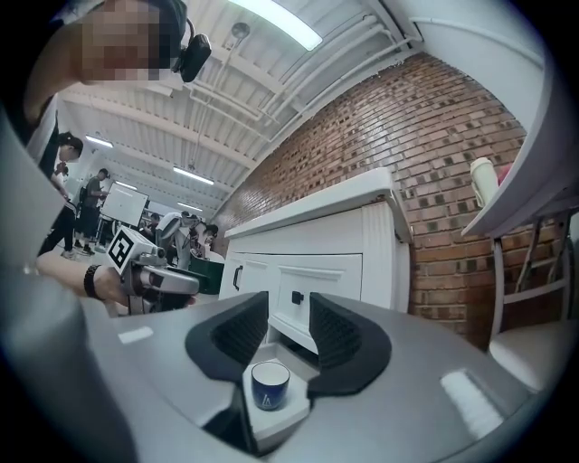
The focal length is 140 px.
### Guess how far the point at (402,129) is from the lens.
24.0 in

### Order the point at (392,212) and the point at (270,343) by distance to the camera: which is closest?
the point at (392,212)

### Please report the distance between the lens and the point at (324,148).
46.4 in

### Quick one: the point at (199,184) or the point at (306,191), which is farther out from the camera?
the point at (199,184)

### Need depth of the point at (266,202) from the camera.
72.4 in

